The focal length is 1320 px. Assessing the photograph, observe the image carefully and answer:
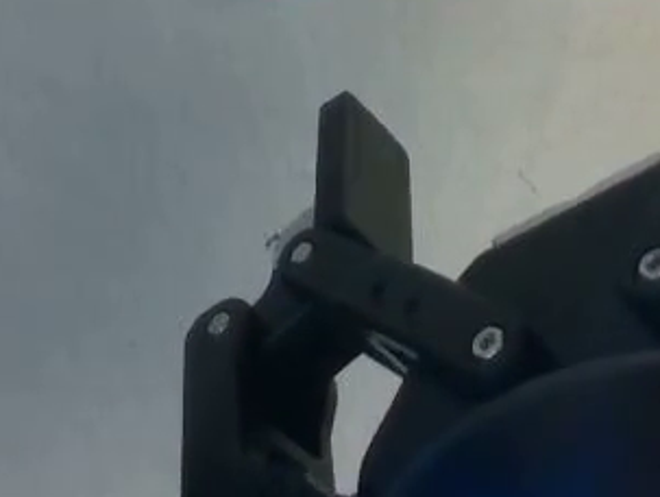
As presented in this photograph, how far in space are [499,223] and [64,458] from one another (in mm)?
189

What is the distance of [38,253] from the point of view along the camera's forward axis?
1.383 ft

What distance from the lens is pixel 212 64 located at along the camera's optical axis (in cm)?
37.0

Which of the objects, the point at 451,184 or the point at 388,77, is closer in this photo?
the point at 388,77

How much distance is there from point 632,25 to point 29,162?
0.179 metres

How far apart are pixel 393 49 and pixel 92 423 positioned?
19.1 centimetres

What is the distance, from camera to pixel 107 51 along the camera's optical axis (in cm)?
36.8

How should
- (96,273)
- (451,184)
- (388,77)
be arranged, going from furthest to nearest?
(96,273) → (451,184) → (388,77)

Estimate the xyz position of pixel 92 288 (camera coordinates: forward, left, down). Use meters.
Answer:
(0.432, 0.076, 0.013)

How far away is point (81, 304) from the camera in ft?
1.432

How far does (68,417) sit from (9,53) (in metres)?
0.155

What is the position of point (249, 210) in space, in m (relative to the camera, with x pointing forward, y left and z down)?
(0.406, 0.025, -0.012)

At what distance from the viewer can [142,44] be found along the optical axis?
14.40 inches

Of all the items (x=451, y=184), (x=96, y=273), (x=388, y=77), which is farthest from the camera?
(x=96, y=273)

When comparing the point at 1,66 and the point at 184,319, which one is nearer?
the point at 1,66

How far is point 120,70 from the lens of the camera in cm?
37.2

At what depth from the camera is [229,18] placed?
0.359 metres

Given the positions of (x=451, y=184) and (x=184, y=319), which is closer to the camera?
(x=451, y=184)

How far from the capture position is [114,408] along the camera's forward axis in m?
0.472

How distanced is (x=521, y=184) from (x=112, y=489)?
20.5 cm

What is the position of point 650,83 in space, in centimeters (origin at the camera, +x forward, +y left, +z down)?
(37.0, -9.1, -4.7)

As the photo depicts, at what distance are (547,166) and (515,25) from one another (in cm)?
5.2

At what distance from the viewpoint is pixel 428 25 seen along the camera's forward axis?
358 mm
